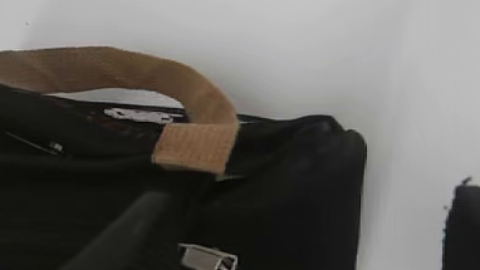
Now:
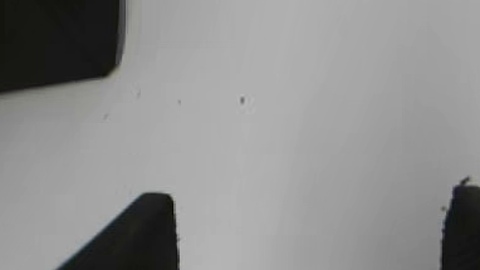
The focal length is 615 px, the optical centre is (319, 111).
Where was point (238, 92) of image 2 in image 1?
out of view
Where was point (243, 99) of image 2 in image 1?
out of view
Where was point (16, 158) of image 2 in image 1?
out of view
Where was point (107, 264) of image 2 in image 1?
on the gripper
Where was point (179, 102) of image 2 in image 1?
out of view
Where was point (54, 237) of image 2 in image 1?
out of view
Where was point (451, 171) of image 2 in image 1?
out of view
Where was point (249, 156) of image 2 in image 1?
out of view
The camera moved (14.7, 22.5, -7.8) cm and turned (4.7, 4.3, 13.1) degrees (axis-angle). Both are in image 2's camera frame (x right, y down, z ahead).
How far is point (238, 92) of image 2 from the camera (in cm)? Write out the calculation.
In image 1: out of view, so can't triangulate
Depth ≈ 40.5 cm
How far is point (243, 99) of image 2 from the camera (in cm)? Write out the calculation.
In image 1: out of view, so can't triangulate
Depth ≈ 40.3 cm
